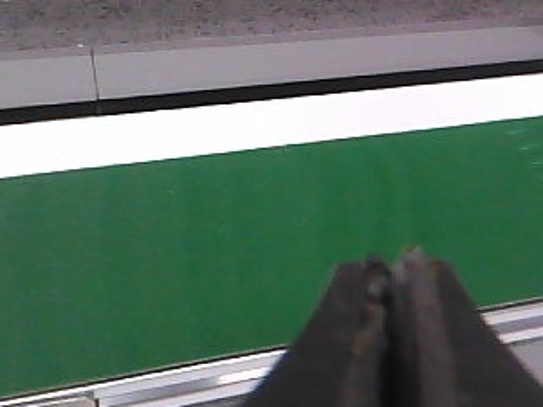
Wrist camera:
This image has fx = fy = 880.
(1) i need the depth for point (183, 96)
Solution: It's about 67.3 cm away.
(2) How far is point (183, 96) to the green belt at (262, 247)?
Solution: roughly 27.7 cm
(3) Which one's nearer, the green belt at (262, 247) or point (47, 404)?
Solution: It's point (47, 404).
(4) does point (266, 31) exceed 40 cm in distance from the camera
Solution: Yes.
